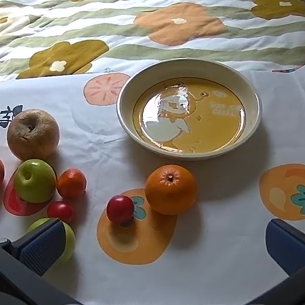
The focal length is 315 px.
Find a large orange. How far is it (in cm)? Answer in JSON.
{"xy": [171, 189], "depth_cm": 33.2}
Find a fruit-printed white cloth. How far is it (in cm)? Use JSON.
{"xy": [201, 267], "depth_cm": 31.6}
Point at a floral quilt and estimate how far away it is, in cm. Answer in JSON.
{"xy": [84, 11], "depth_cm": 106.3}
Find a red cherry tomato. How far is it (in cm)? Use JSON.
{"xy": [120, 209], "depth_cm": 34.0}
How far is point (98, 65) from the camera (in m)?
0.81
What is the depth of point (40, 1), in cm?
116.3
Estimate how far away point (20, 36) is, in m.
1.01
